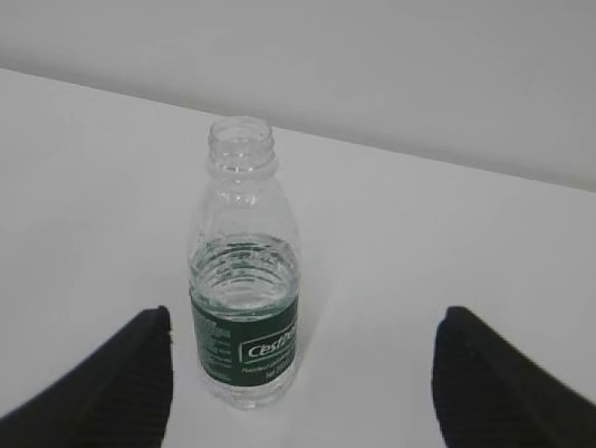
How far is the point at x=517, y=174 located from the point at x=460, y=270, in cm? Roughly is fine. 19 cm
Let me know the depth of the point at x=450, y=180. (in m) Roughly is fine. 0.53 m
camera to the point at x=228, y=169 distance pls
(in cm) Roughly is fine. 24 cm
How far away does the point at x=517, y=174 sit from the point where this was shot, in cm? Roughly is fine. 56 cm
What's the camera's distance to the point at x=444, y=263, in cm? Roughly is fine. 44 cm
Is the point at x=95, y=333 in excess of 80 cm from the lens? no
